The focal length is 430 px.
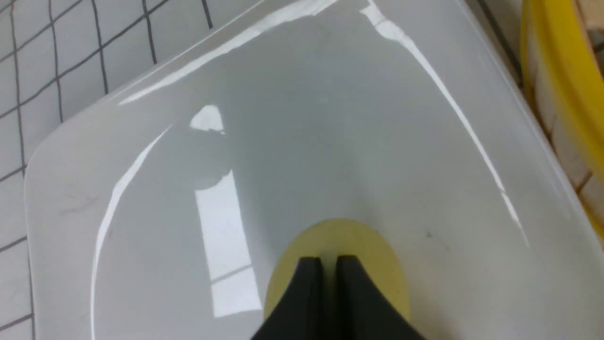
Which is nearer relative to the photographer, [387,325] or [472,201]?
[387,325]

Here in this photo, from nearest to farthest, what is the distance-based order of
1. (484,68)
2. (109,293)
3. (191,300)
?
1. (484,68)
2. (191,300)
3. (109,293)

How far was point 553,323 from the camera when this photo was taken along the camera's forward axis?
0.451 feet

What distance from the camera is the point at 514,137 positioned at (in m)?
0.145

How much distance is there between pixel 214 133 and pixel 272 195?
5.0cm

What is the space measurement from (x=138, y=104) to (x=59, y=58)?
10.9cm

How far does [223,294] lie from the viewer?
0.652 ft

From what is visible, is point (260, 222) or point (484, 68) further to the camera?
point (260, 222)

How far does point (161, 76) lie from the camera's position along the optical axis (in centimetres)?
23.3

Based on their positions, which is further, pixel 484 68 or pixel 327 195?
pixel 327 195

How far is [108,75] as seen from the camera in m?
0.275

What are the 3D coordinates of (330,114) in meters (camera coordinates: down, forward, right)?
(-0.029, 0.194, 0.009)

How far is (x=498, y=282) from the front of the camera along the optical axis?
14.9cm

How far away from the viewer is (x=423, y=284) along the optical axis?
0.161 meters

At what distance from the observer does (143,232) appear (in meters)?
0.227

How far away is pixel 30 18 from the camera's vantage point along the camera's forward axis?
0.331 metres

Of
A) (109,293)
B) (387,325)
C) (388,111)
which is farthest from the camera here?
(109,293)

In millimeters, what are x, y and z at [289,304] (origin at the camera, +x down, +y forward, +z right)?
(26, 89, -4)

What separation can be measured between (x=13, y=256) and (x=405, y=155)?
0.835 ft

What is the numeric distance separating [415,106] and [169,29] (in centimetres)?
16.5

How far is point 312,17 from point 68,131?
0.152 m

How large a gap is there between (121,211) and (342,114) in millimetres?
135

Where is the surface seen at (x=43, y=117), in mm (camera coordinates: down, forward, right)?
(-42, 294, -183)
